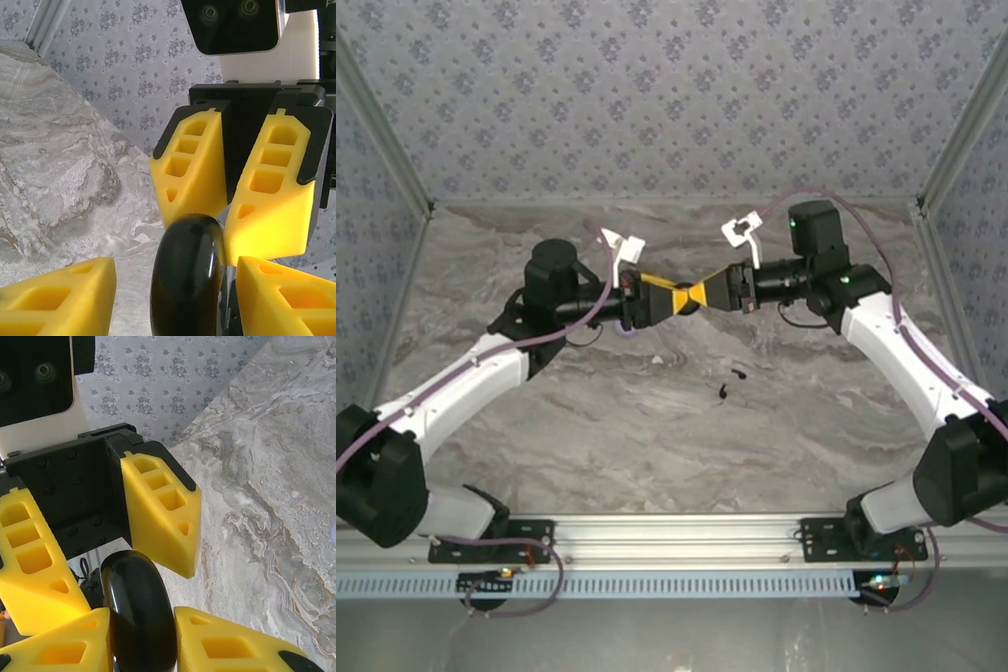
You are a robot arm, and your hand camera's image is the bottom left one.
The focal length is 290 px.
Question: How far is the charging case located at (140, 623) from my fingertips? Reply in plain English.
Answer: Around 0.5 inches, I'd say.

